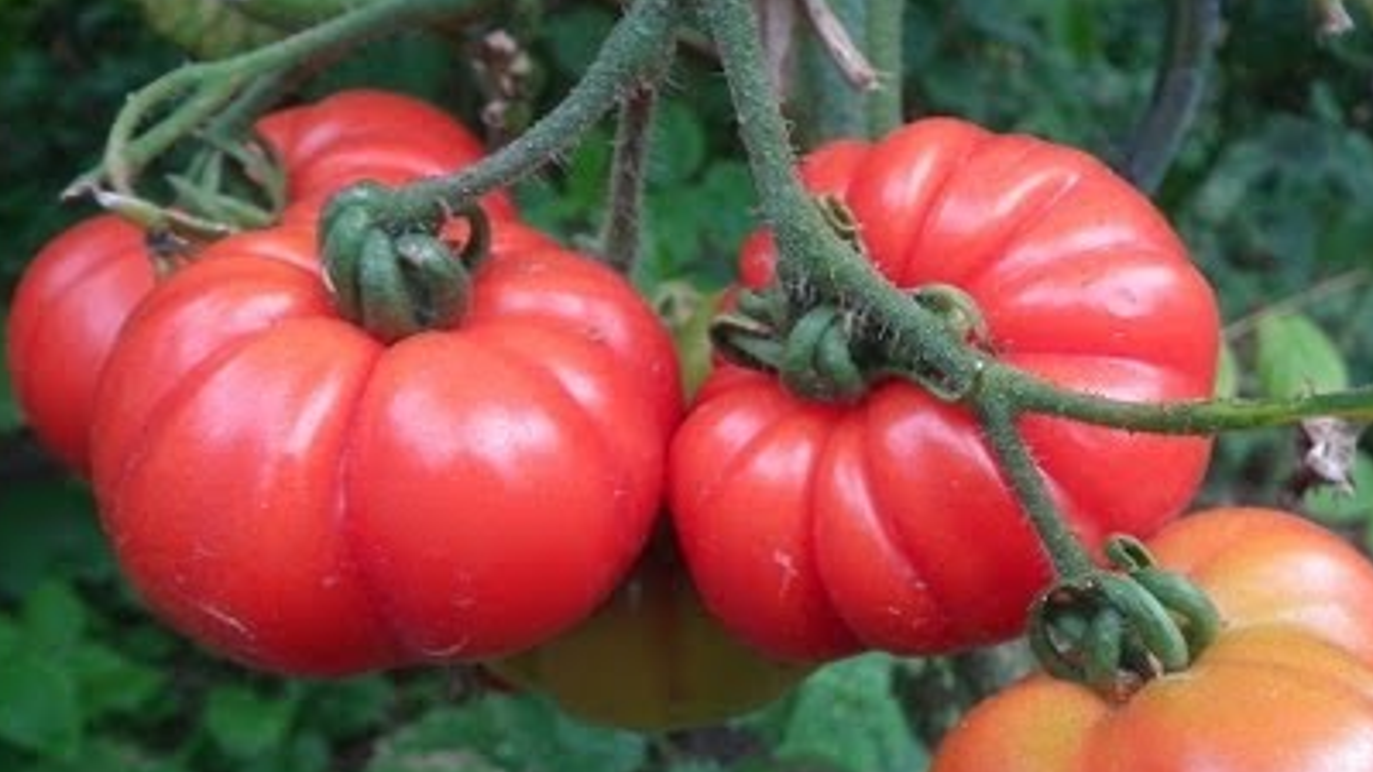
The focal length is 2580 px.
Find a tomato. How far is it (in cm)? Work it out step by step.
Position in the image: (382, 458)
Endpoints: (94, 478), (664, 437)
Apparent span = sqrt((664 - 94)^2 + (478 - 437)^2) = 571 px
Actual span ≈ 9.1 cm
Distance = focal length * actual span / apparent span = 2580 * 9.1 / 571 = 41.1 cm
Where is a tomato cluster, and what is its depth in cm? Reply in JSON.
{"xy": [801, 557], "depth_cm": 41.9}
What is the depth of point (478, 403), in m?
0.411
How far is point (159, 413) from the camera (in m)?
0.414
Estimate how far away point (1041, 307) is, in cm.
41.7
